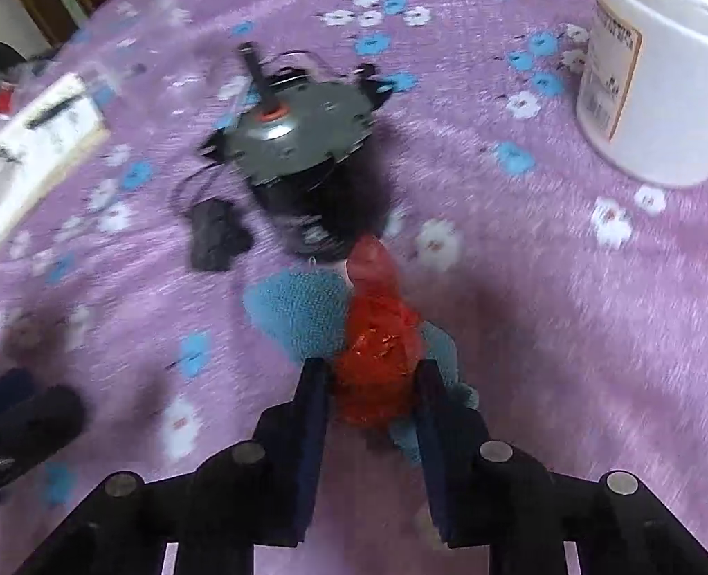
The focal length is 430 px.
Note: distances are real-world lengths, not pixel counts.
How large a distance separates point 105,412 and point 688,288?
268mm

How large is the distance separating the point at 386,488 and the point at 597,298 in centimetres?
10.7

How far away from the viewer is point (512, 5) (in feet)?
0.810

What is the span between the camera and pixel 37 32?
1.019 m

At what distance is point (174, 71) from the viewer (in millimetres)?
288

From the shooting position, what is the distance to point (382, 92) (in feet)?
0.475

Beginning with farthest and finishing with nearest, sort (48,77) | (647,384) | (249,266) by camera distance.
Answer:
(48,77)
(249,266)
(647,384)

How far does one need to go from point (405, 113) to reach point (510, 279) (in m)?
0.106

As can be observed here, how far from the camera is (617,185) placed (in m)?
0.168

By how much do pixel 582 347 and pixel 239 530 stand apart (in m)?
0.132

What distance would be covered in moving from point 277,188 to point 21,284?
0.219m

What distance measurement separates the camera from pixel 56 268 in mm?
218

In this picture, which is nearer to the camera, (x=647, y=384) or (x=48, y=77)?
(x=647, y=384)

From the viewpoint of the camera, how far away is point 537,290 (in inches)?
6.09

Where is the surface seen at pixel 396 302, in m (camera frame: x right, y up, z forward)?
(0.014, -0.005, 0.140)

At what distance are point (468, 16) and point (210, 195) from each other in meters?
0.213

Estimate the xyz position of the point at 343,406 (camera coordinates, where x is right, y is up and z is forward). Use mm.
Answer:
(-3, -36, 126)

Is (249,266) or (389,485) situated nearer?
(389,485)

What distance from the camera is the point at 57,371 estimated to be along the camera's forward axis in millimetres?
189

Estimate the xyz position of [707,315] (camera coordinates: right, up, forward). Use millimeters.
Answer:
(147, -14, 132)

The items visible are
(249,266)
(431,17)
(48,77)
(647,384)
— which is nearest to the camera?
(647,384)

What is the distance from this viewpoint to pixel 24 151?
29.7cm

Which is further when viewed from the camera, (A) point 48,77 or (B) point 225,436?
(A) point 48,77
